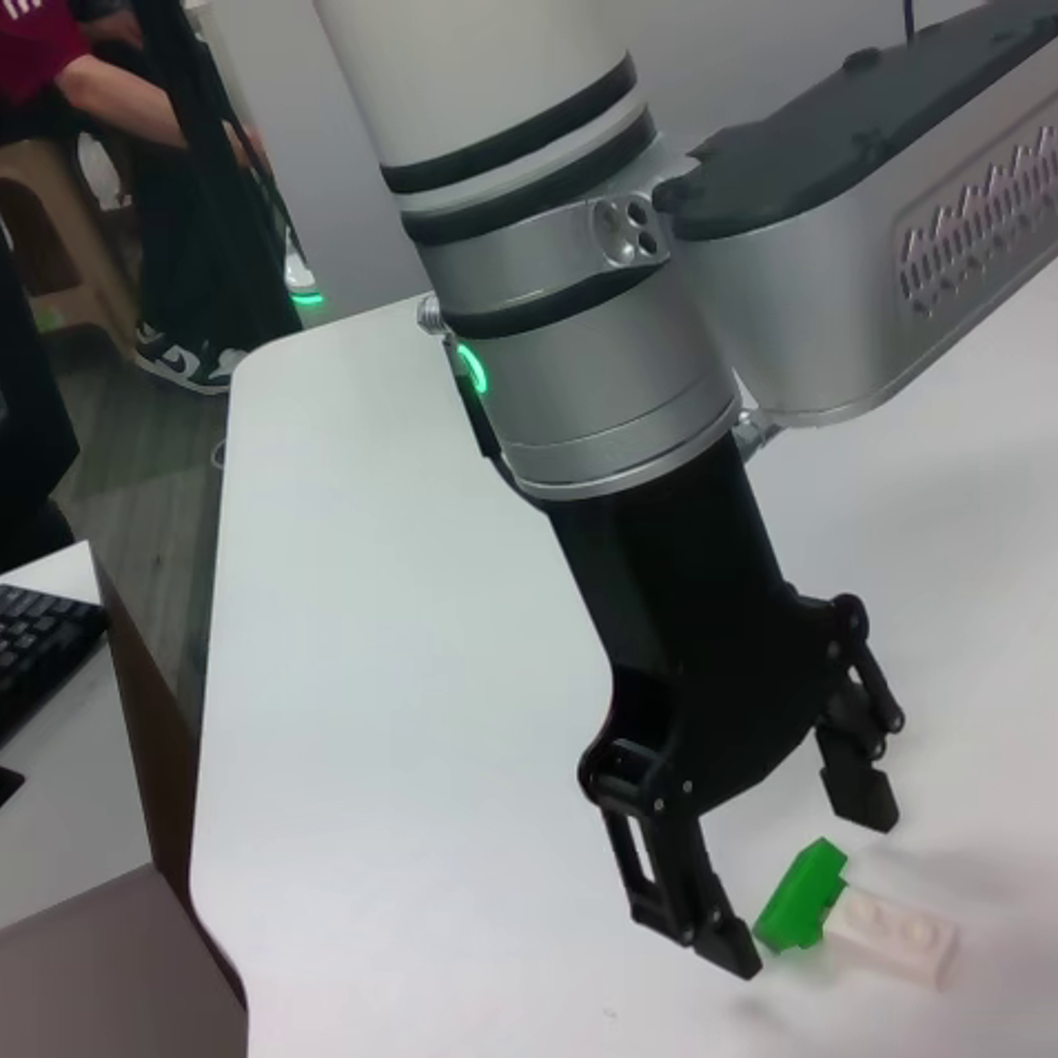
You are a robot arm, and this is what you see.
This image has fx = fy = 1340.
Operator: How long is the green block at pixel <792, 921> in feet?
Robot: 0.1 feet
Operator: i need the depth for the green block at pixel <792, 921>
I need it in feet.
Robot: 1.2 feet
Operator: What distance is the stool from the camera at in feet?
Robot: 8.0 feet
